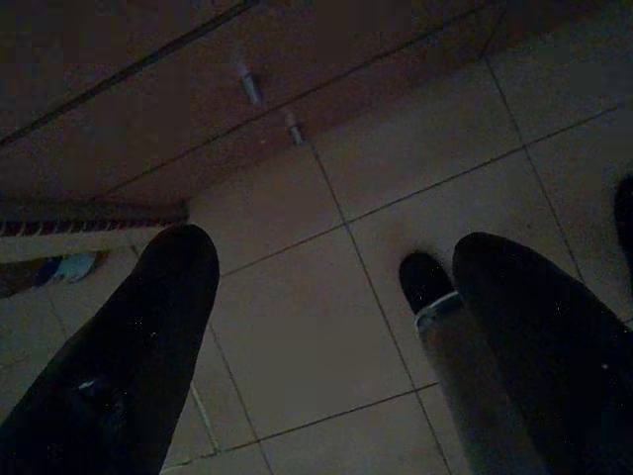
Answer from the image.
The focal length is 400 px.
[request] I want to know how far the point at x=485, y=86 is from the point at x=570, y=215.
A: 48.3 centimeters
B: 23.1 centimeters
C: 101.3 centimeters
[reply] B
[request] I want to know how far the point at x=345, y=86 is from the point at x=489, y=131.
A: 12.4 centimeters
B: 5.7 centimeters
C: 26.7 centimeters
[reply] C
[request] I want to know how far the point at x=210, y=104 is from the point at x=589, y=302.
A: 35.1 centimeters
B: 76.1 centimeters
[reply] A
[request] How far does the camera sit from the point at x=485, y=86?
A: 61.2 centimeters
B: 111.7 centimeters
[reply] A
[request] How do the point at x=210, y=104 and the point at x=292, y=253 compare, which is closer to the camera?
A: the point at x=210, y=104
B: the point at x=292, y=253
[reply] A
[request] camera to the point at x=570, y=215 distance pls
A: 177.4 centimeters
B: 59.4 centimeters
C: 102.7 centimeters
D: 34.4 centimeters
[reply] B
